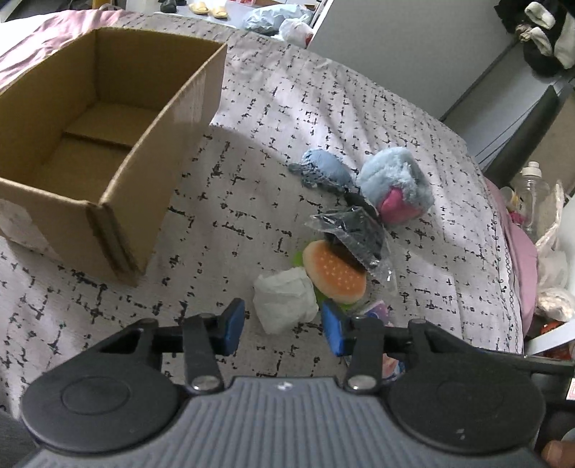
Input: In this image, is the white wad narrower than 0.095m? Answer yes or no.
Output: Yes
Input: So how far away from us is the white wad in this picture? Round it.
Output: 0.17m
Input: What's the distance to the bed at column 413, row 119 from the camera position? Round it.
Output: 0.43m
